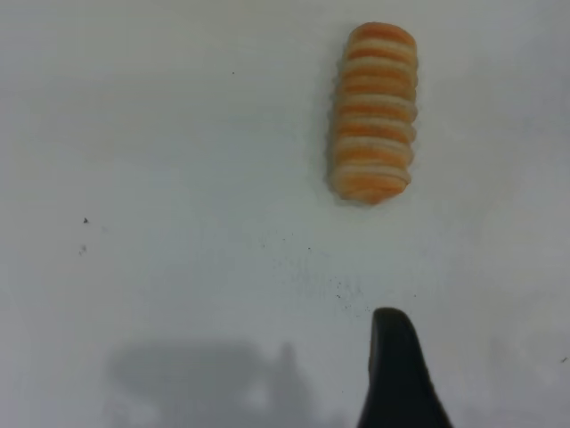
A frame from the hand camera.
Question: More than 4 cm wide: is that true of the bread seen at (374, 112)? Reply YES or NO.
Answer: YES

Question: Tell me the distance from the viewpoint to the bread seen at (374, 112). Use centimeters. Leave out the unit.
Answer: 40.8

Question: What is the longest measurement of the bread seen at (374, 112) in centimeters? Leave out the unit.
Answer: 14.5

